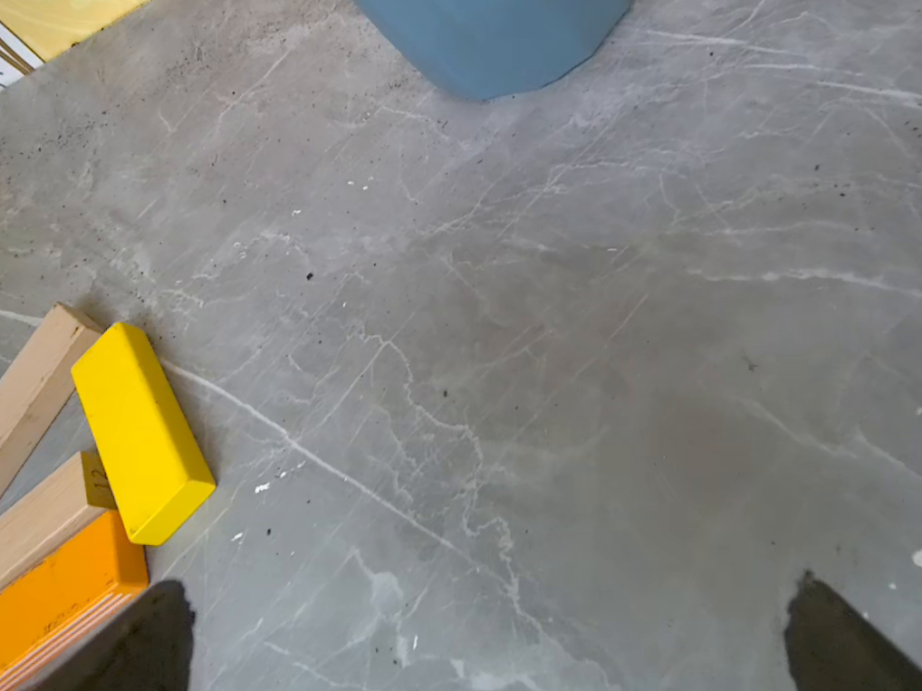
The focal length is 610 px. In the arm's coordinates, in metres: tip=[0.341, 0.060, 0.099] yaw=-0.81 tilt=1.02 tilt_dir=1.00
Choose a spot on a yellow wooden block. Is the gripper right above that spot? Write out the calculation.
Yellow wooden block: at (141, 429)
Where the gripper would land: (599, 628)
Error right in the picture ≈ -0.173 m
Error up in the picture ≈ 0.063 m
Picture right, in the arm's axes = (cos(yaw), sin(yaw)) = (cos(-0.81), sin(-0.81)) = (0.689, -0.724)
Picture up, in the arm's axes = (-sin(yaw), cos(yaw)) = (0.724, 0.689)
Move = error right * picture right + error up * picture up = -0.173 * (0.689, -0.724) + 0.063 * (0.724, 0.689) = (-0.074, 0.169) m
New position = tip + move = (0.341, 0.060) + (-0.074, 0.169) = (0.267, 0.229) m
Length of the move = sqrt((-0.074)^2 + 0.169^2) = 0.184 m
Lined up (within 0.02 m)? 0.184 >= 0.02, so no
